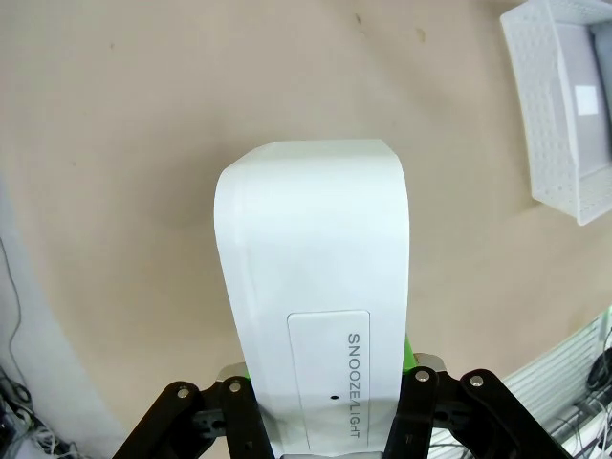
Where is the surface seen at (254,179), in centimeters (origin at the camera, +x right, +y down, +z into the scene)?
(-1.4, -1.6, 8.1)

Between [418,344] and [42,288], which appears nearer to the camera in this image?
[42,288]

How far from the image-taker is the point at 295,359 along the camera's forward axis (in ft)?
0.310

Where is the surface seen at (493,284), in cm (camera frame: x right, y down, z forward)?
(19.4, 4.0, 33.5)

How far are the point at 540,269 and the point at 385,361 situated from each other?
35.5cm

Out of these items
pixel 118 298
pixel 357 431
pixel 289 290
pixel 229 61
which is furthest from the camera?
pixel 118 298

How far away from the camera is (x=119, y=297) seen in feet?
0.838

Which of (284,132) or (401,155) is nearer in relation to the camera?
(284,132)

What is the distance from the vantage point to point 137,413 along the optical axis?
29.0cm

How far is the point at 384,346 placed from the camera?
93 mm

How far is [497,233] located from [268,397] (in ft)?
0.993

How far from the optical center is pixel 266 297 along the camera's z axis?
0.087 meters

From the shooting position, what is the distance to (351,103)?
0.828ft

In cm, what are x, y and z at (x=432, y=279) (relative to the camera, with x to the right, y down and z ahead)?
(11.4, 3.1, 31.5)

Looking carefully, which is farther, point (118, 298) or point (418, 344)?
point (418, 344)

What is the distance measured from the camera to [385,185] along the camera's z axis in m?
0.080

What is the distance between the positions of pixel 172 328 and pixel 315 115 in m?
0.210

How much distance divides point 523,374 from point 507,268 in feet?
1.431

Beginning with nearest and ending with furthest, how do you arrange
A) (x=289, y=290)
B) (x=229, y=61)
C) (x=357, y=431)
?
(x=289, y=290)
(x=357, y=431)
(x=229, y=61)

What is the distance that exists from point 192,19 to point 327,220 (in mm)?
227

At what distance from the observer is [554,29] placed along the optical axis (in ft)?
0.629

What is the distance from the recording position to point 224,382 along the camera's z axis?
4.27 inches

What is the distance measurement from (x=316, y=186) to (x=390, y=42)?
23.2 centimetres
